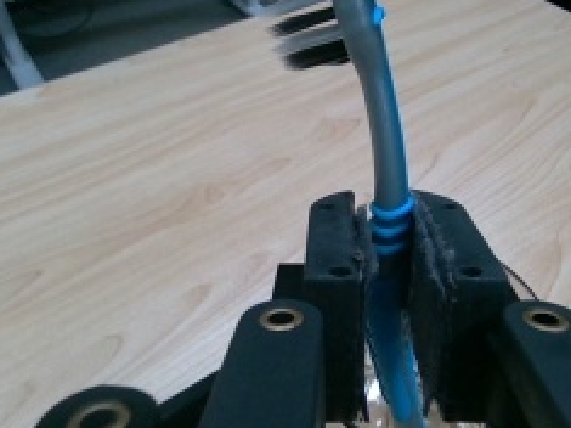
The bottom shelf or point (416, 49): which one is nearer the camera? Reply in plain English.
I can't see the bottom shelf here.

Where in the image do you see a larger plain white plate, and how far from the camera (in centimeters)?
I can't find the larger plain white plate in this picture.

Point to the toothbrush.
(387, 144)

